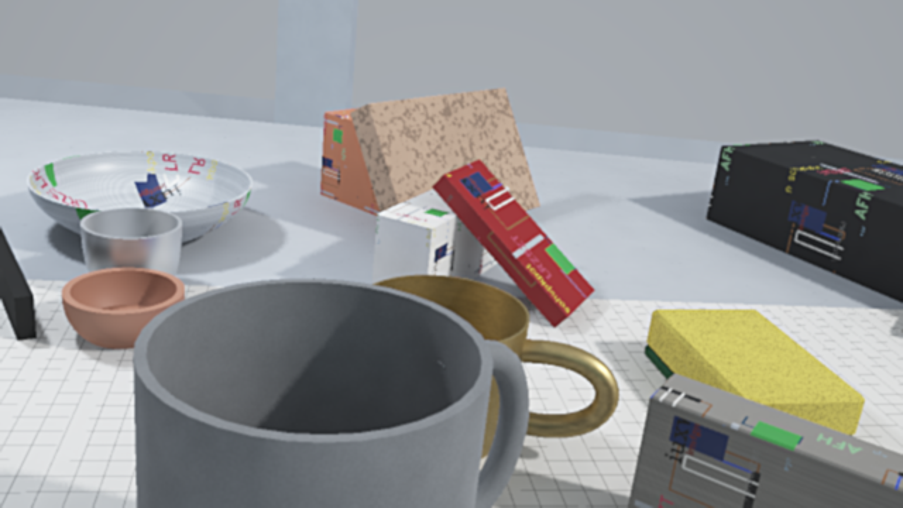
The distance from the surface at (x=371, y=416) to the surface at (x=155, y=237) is 23cm.
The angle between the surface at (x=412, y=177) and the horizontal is 60 degrees.
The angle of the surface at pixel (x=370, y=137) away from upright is 1 degree.
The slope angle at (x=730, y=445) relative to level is 90 degrees.
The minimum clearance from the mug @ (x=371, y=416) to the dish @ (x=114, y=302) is 15cm.
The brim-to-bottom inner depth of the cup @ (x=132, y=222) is 4cm.
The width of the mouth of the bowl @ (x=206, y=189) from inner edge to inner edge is 13cm.
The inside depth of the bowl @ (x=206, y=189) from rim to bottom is 3cm.
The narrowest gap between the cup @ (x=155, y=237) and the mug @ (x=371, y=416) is 21cm.
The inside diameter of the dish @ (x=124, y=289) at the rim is 5cm.
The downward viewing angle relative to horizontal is 20 degrees.
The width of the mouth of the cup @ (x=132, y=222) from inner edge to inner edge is 5cm.
